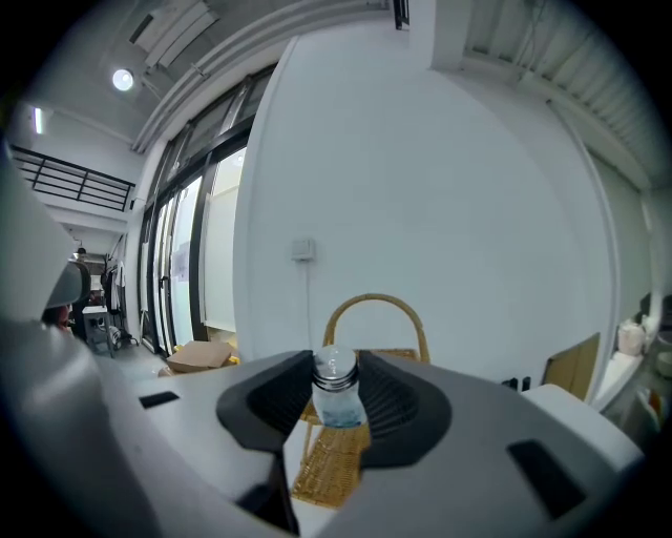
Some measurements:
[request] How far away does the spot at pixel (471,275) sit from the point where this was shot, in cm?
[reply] 45.0 cm.
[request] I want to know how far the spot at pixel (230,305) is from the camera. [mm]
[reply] 1117 mm.
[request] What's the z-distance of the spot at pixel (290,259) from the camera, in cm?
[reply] 61.6 cm.
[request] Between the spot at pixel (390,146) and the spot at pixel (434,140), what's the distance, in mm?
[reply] 197 mm.
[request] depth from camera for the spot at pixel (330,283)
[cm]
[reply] 57.1 cm.
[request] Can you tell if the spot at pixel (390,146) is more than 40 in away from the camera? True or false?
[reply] False.
